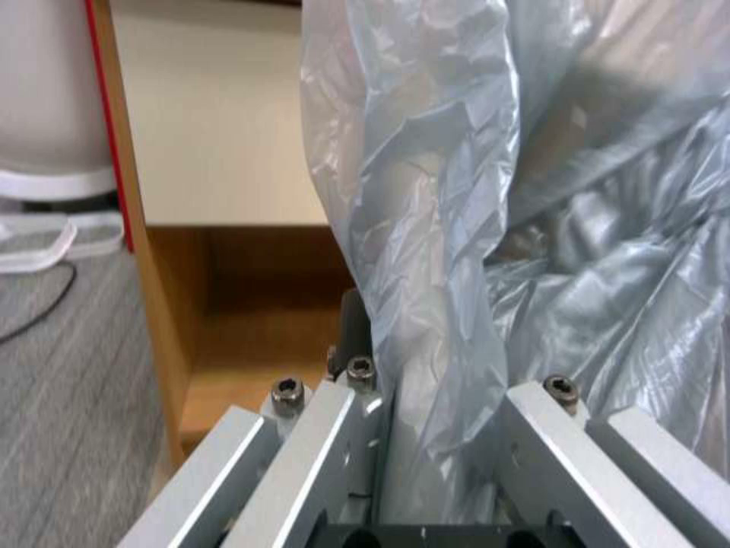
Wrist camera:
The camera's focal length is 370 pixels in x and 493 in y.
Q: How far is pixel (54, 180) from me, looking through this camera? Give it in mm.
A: approx. 849 mm
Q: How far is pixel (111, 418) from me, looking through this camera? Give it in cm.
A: approx. 53.2 cm
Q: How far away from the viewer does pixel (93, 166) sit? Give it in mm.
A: approx. 887 mm
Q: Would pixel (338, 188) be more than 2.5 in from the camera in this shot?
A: yes
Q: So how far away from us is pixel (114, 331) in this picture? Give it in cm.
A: approx. 66.1 cm
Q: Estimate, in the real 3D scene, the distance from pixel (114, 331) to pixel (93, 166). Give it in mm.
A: approx. 409 mm
